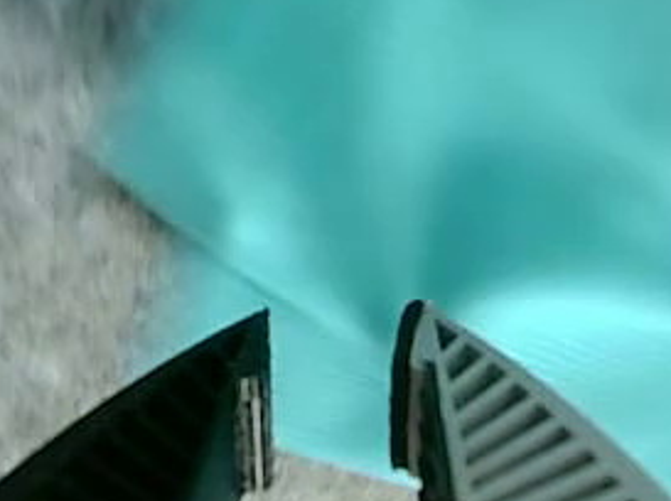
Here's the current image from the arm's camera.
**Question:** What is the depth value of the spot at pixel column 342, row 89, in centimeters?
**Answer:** 13 centimeters

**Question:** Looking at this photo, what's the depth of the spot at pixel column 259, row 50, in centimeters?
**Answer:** 13 centimeters

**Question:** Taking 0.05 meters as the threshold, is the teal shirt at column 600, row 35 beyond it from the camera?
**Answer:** yes

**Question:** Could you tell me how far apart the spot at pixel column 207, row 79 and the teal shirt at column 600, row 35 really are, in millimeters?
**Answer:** 46 millimeters

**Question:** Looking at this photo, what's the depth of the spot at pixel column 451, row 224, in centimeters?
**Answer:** 14 centimeters

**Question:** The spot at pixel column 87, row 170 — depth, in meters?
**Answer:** 0.14 meters

